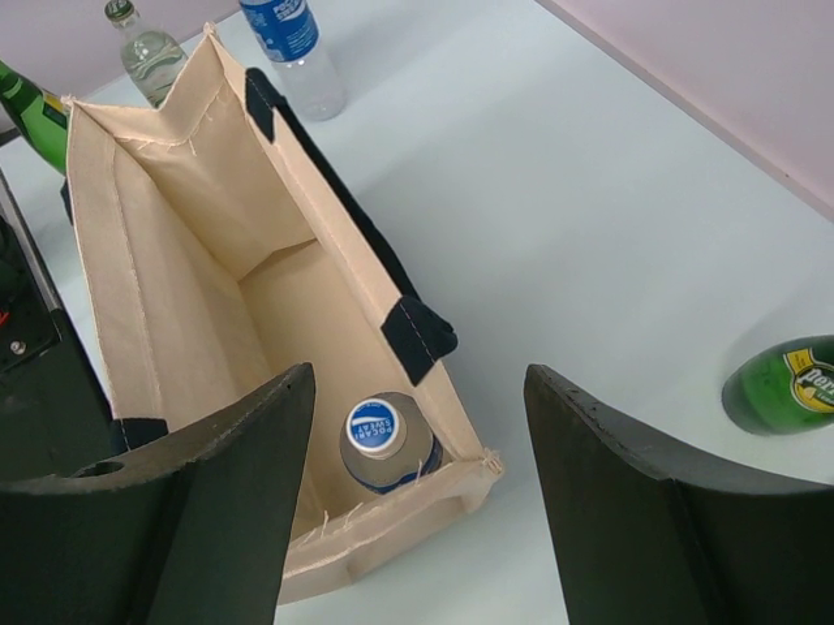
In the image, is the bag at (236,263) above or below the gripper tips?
In the image, the bag at (236,263) is above the gripper tips.
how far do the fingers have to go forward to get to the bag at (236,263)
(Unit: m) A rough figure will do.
Close to 0.28m.
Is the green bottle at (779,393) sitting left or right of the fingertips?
For the green bottle at (779,393), it's right.
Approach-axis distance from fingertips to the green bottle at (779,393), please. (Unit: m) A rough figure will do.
Close to 0.11m.
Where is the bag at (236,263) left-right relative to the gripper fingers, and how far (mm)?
It's 187mm to the left.
